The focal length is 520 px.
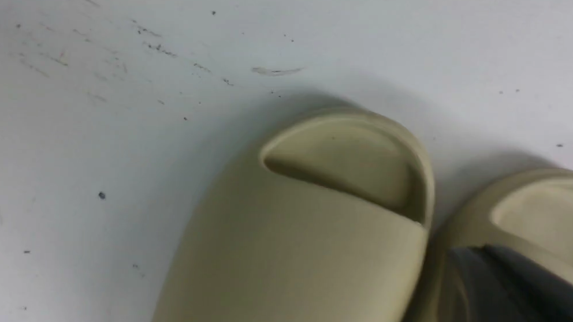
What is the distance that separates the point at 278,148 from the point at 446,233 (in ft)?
0.298

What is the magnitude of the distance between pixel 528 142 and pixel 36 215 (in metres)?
0.259

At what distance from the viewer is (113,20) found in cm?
27.2

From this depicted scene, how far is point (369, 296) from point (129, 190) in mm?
142

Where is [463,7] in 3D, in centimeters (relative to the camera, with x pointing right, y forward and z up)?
(8.4, 25.5, 7.3)

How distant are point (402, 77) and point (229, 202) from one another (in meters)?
0.106

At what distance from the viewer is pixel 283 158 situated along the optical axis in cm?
24.8

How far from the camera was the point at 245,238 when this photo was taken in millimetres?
218

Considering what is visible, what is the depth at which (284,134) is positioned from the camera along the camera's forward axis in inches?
9.61

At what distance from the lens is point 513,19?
25.3cm

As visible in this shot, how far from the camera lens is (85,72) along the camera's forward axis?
0.904 ft

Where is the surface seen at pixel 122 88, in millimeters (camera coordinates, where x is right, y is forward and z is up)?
(-87, 274, 39)

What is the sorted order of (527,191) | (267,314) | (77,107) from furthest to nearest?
(77,107) > (527,191) > (267,314)

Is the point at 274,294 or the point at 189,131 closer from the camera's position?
the point at 274,294

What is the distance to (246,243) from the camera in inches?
8.53

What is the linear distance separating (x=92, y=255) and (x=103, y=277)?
1.3cm

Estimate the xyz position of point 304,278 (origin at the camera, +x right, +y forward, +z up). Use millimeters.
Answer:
(7, 208, -46)

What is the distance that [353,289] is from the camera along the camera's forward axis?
0.207 metres

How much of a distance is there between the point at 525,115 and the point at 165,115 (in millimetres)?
179

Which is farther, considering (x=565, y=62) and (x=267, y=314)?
(x=565, y=62)

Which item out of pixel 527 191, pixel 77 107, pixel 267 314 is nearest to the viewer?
pixel 267 314

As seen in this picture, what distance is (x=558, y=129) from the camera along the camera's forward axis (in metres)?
0.257
